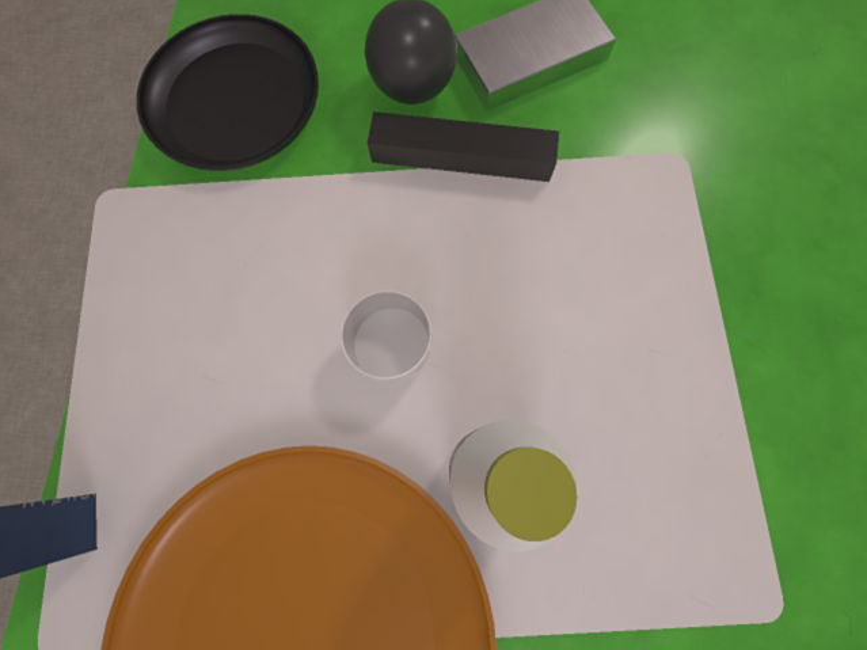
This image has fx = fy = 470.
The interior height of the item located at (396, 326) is 3 centimetres.
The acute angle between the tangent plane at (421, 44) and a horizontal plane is 38 degrees.
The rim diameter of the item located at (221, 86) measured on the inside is 13 centimetres.
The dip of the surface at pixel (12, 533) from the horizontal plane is 90 degrees.
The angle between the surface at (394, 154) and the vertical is 0 degrees.
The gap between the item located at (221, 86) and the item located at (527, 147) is 5 centimetres.
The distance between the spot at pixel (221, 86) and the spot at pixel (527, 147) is 25 centimetres.
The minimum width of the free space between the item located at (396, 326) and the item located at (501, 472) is 5 centimetres.
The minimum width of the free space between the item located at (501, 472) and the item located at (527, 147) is 18 centimetres.
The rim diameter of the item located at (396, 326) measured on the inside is 5 centimetres.
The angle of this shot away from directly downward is 14 degrees.
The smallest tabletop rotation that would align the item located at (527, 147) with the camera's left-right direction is 8 degrees.
